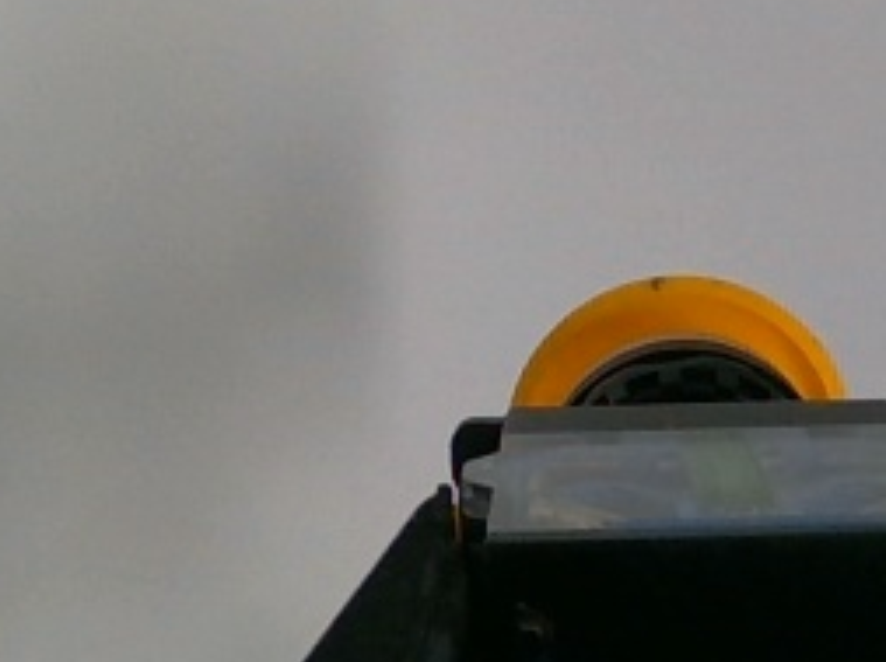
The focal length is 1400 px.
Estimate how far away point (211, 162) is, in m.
0.234
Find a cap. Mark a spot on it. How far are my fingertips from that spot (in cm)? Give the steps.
Where the fingertips would meet: at (707, 555), depth ≈ 10.2 cm
Cap: at (684, 341), depth ≈ 13.1 cm
Ahead = object depth − fingertip depth = 13.1 − 10.2 = 2.9 cm
Right of the fingertips ≈ 0.0 cm
Down from the fingertips ≈ -1.4 cm
Straight-line distance = √(ahead² + right² + down²) = √(2.9² + 0.0² + (-1.4)²) = 3.2 cm
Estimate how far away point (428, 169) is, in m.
0.260
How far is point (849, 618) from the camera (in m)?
0.081
